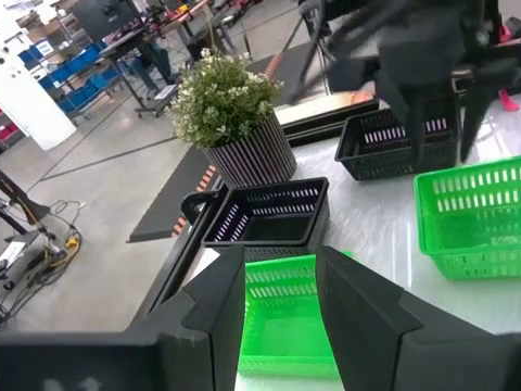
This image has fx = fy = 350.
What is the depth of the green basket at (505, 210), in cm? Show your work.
Actual size ~ 11.1 cm
Edge pixels: (503, 160), (509, 274)
Size in the image = sqrt((509 - 503)**2 + (274 - 160)**2) = 114 px
Distance from the camera = focal length * actual size / size in the image = 350 * 11.1 / 114 = 34.1 cm
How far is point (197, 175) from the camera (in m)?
2.73
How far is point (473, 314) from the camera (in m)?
0.31
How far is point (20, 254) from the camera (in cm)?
284.5
